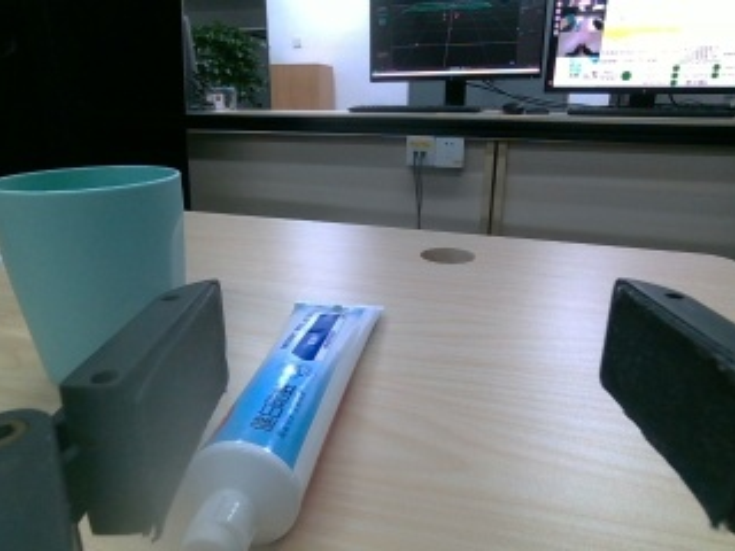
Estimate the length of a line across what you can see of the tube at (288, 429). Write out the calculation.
True size ≈ 3.5 cm
Edge pixels: (232, 407), (323, 444)
Size in the image = √((323 − 232)² + (444 − 407)²) = 98 px
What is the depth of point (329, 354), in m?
0.226
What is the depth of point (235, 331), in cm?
30.9
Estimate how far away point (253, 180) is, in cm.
165.4
